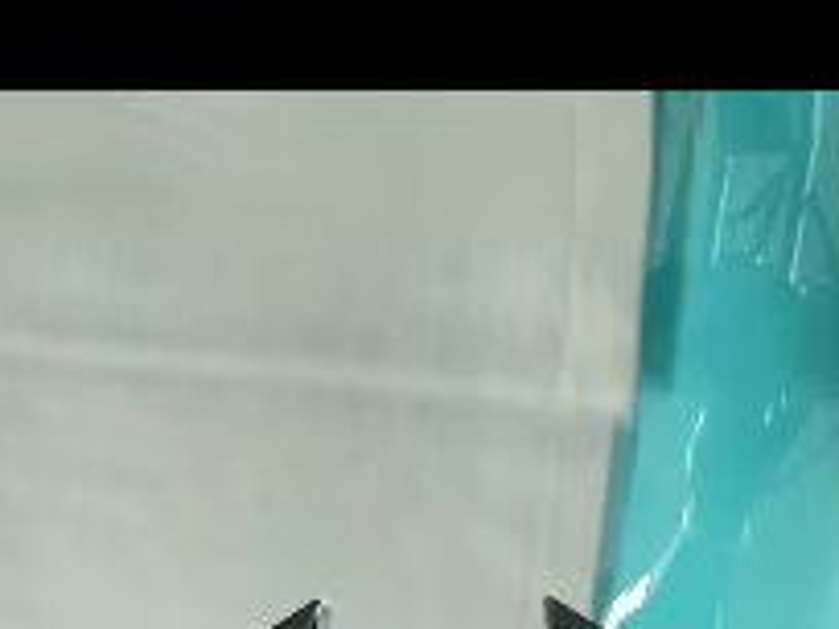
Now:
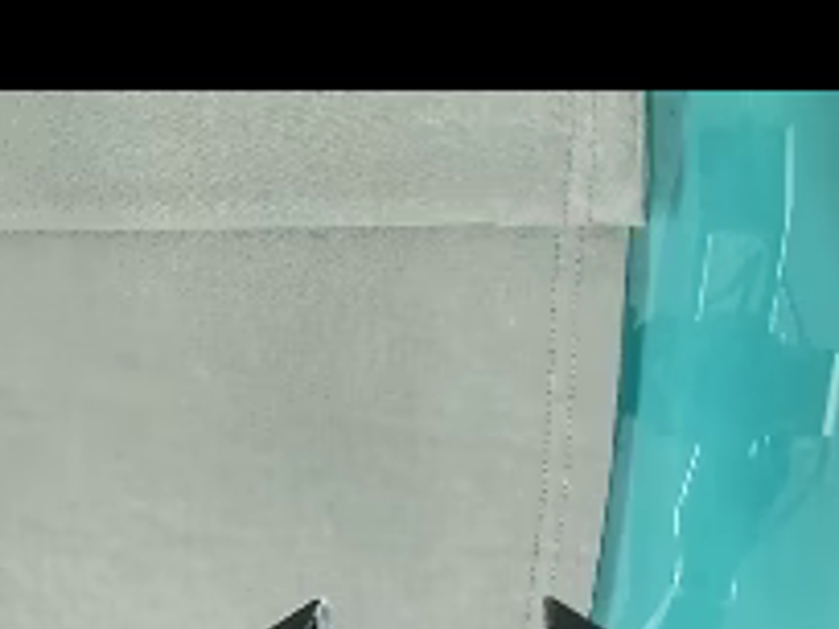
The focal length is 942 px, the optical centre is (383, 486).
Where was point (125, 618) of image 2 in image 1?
out of view
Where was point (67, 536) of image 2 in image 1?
[63, 616]
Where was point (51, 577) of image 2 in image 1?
out of view
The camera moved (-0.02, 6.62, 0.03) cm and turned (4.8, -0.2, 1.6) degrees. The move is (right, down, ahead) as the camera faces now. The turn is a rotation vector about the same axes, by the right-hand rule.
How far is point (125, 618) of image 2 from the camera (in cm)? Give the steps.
In image 1: out of view, so can't triangulate
Depth by eye: about 36.6 cm
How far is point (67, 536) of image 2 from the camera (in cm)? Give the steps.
In image 1: (63, 616)
Lens distortion: small
Without the rotation = (63, 616) rotated by (-4.8, 0.2, -1.6) degrees = (67, 706)
Shift in y = 706 - 536 = 170 px
Pixels from centre = 706 - 486 = 220 px
Depth = (focal length * move down - pixels from centre * move ahead) / shift = (942 * 6.62 - 220 * 0.03) / 170 = (6236.04 - 6.6) / 170 = 6229.44 / 170 = 36.6 cm
